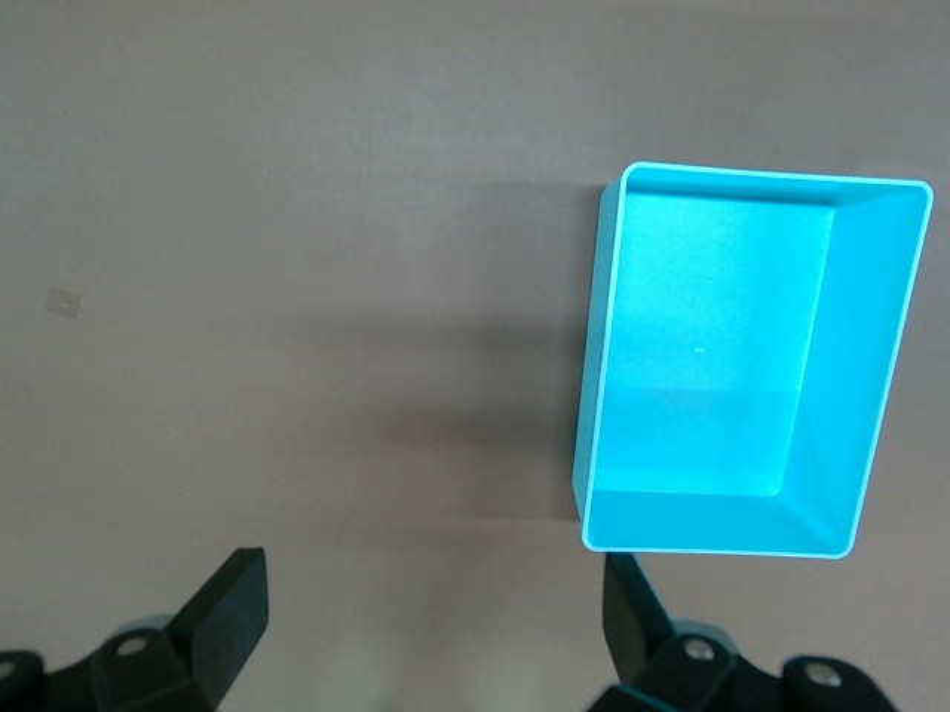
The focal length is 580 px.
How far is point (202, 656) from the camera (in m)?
0.116
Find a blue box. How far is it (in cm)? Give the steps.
Pixel: (876, 373)
Edge pixels: (733, 554), (768, 173)
Span in the image = sqrt((768 - 733)**2 + (554 - 173)**2) = 383 px
Real span ~ 29.5 cm
Distance = focal length * real span / span in the image = 580 * 29.5 / 383 = 44.7 cm
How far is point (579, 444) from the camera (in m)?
0.527
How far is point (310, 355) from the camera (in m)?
0.544
